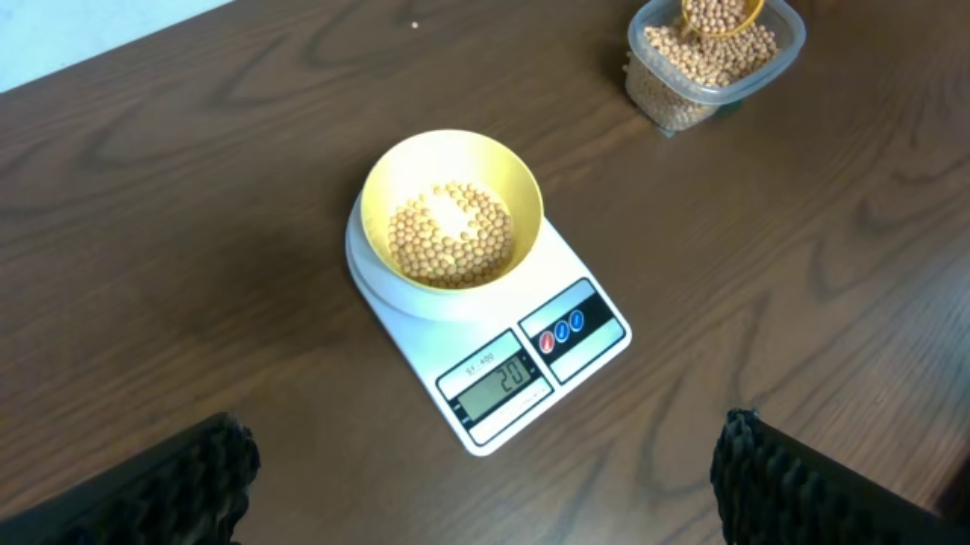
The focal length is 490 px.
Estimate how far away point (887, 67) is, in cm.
54.9
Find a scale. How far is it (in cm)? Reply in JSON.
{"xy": [506, 345], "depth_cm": 35.5}
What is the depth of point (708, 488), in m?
0.352
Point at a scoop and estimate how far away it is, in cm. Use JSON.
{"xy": [708, 35], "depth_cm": 42.7}
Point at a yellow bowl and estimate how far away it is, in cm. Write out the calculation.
Location: (443, 156)
Endpoints: (391, 150), (511, 270)
Apparent span = sqrt((511 - 391)^2 + (270 - 150)^2) = 170 px
Actual span: about 11.7 cm
Distance from the camera = focal length * actual span / apparent span = 490 * 11.7 / 170 = 33.7 cm
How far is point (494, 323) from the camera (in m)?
0.359
